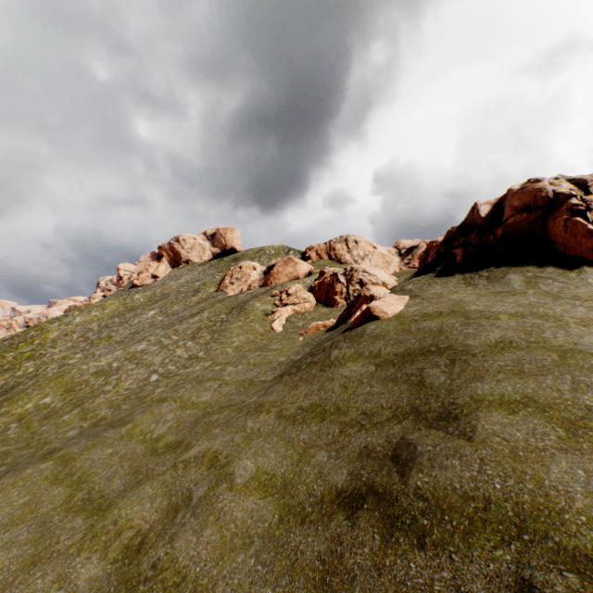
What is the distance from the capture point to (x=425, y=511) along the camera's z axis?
5973 mm

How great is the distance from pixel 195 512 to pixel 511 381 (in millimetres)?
10062

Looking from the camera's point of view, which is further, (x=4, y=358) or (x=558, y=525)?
(x=4, y=358)

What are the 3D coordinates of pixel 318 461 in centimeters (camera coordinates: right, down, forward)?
(69, 521, 934)

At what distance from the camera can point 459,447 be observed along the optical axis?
6.88 m

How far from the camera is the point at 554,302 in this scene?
13.1m

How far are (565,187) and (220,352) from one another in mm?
28774

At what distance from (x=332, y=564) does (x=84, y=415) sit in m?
23.7

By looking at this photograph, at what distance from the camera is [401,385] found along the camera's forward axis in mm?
10930

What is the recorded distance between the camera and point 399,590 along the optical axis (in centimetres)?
505

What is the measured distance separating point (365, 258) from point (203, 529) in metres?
66.8

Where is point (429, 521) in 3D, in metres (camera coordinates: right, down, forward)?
(2.60, 4.39, 5.80)

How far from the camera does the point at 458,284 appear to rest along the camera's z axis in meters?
17.9

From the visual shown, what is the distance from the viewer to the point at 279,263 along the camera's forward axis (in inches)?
2101

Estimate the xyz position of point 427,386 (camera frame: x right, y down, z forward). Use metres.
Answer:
(4.48, 3.09, 10.14)

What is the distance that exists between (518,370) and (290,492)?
25.0ft

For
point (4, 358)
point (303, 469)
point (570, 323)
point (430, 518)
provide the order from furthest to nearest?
point (4, 358), point (570, 323), point (303, 469), point (430, 518)

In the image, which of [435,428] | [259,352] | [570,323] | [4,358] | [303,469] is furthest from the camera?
[4,358]

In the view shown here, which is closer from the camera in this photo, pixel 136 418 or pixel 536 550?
pixel 536 550

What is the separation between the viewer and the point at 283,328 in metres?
34.2

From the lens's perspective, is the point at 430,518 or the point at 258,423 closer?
the point at 430,518

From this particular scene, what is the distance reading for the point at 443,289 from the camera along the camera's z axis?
18.1 m

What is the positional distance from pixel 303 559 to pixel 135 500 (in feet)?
23.6
